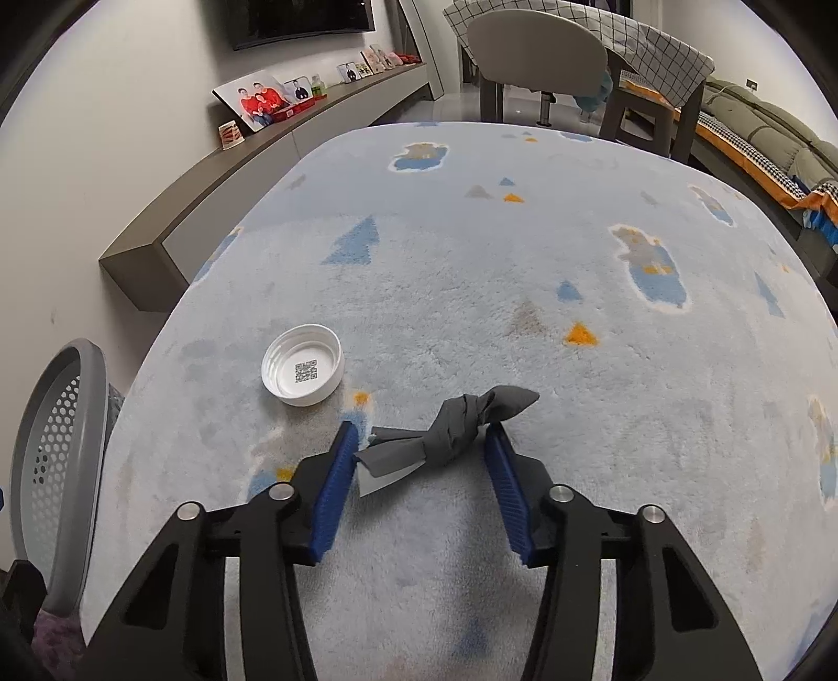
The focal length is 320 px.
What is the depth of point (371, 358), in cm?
15.1
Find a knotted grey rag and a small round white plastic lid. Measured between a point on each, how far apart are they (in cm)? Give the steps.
Knotted grey rag: at (394, 450), depth ≈ 10.3 cm
Small round white plastic lid: at (304, 362), depth ≈ 15.1 cm
Gap across the image ≈ 5.6 cm
Depth gap = 15.1 − 10.3 = 4.8 cm
Distance = √(gap across the image² + depth gap²) = √(5.6² + 4.8²) = 7.4 cm
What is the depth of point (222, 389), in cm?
14.9
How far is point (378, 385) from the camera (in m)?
0.142
